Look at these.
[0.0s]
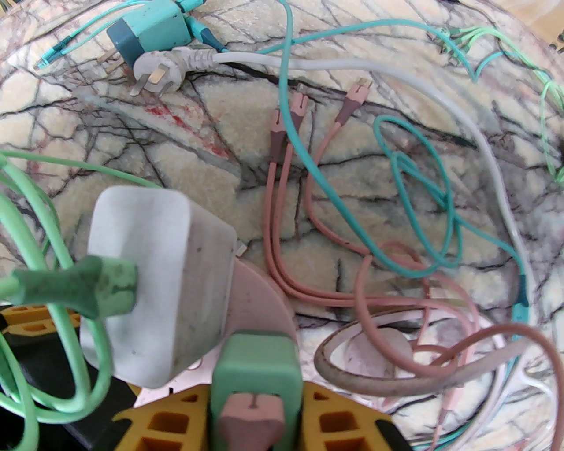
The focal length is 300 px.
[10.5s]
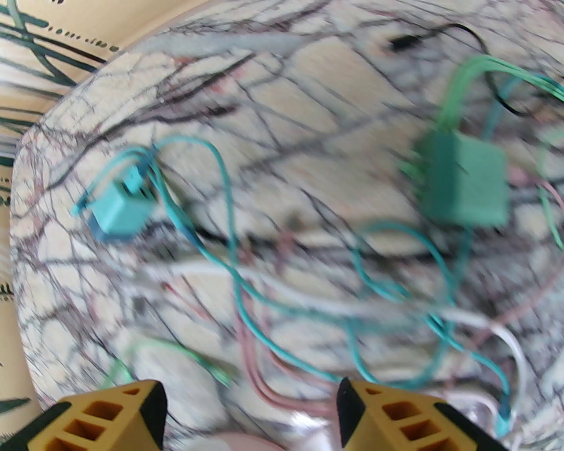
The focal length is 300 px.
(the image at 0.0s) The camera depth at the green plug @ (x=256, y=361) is 2.8 inches.
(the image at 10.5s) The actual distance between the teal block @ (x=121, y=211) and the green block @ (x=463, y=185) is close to 8.2 inches.
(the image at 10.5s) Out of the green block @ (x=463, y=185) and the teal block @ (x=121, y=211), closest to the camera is the green block.
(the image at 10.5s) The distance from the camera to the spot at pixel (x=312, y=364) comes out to 6.7 inches.
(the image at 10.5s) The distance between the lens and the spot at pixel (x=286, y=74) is 7.1 inches.
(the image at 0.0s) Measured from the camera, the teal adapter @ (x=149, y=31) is 5.4 inches away.
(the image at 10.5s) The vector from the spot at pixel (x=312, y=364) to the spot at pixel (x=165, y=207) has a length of 5.7 inches.
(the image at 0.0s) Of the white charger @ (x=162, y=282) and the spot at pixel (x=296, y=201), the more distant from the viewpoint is the spot at pixel (x=296, y=201).
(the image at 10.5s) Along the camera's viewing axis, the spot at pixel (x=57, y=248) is 12.0 inches out.
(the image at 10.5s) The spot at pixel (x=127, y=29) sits 10.1 inches from the camera.
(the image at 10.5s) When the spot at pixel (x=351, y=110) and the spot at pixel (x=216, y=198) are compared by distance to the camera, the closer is the spot at pixel (x=351, y=110).
